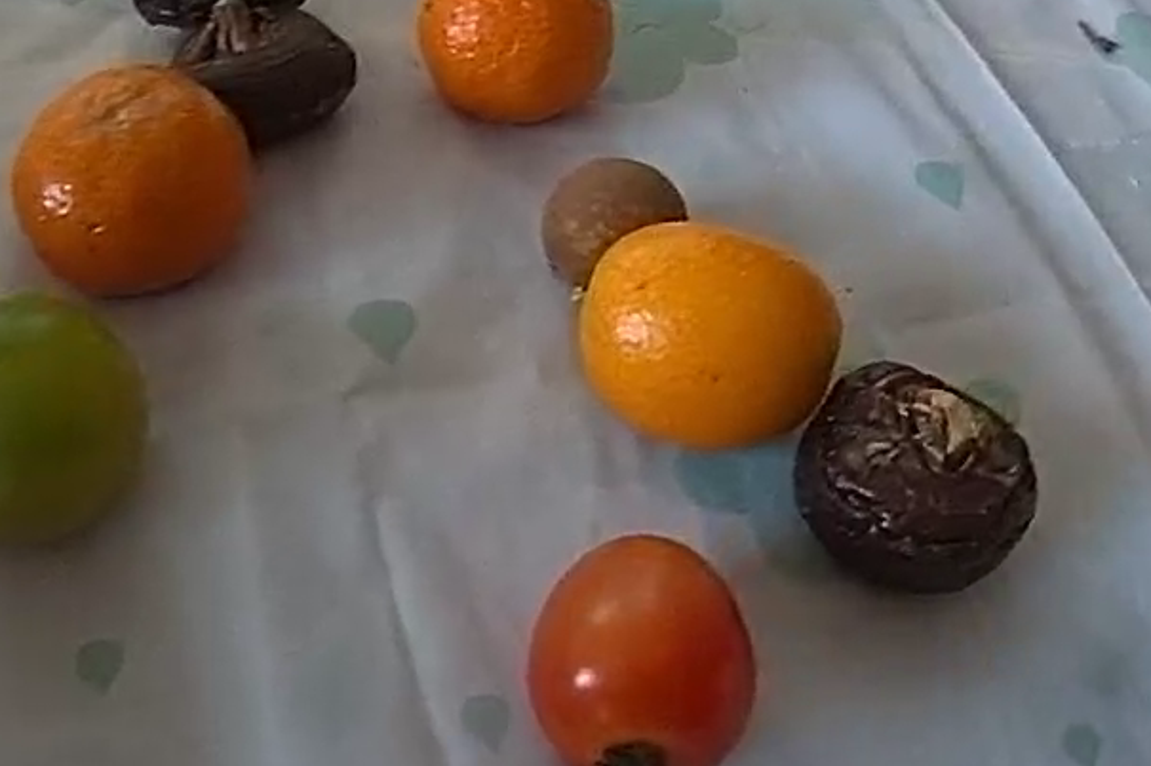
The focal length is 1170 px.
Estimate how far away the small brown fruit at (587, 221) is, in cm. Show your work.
Actual size ≈ 2.5 cm
Edges: (544, 250), (661, 172)
Size in the image = √((661 − 544)² + (250 − 172)²) = 141 px
Depth = focal length × actual size ÷ size in the image = 1170 × 2.5 ÷ 141 = 20.7 cm
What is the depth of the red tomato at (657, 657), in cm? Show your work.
Actual size ≈ 2.9 cm
Edges: (537, 717), (740, 616)
Size in the image = √((740 − 537)² + (717 − 616)²) = 227 px
Depth = focal length × actual size ÷ size in the image = 1170 × 2.9 ÷ 227 = 14.9 cm
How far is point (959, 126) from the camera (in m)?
0.240
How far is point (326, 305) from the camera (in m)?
0.201
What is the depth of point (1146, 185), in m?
0.238
